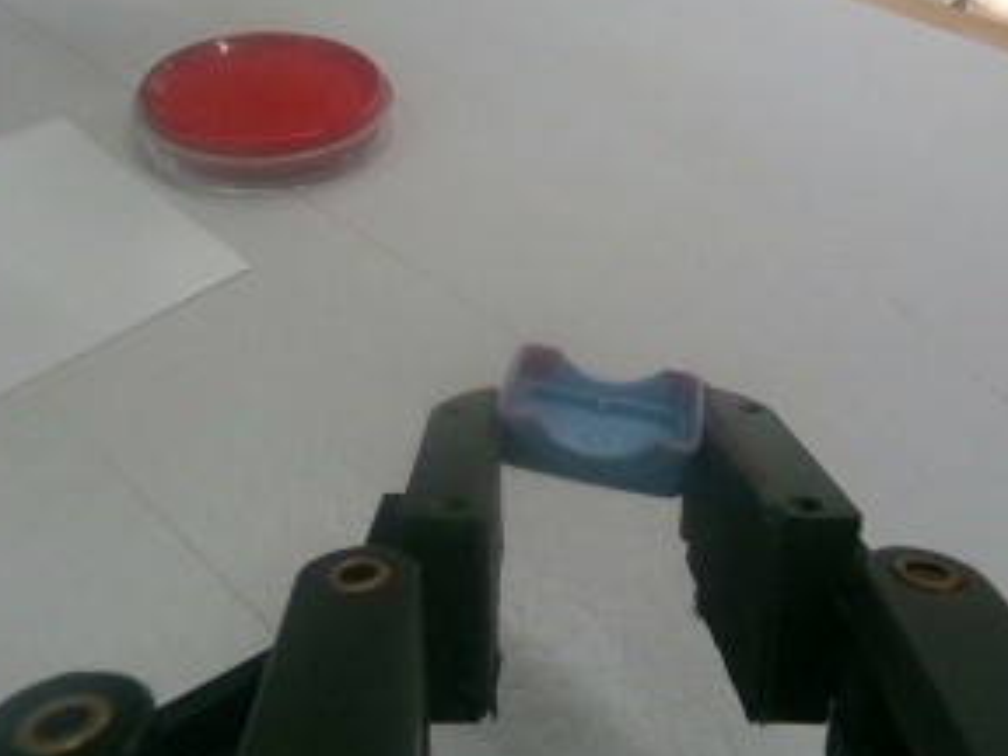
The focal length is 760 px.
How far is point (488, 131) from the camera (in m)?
0.262
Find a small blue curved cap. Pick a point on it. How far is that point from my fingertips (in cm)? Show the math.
Where the fingertips would meet: pixel (587, 453), depth ≈ 11.2 cm
Small blue curved cap: pixel (607, 435), depth ≈ 8.2 cm
Forward = object depth - fingertip depth = 8.2 - 11.2 = -3.0 cm
Right of the fingertips ≈ 0.0 cm
Down from the fingertips ≈ -0.4 cm
Distance = sqrt(forward^2 + right^2 + down^2) = sqrt((-3.0)^2 + 0.0^2 + (-0.4)^2) = 3.0 cm
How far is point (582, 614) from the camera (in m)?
0.147
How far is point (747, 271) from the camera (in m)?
0.221
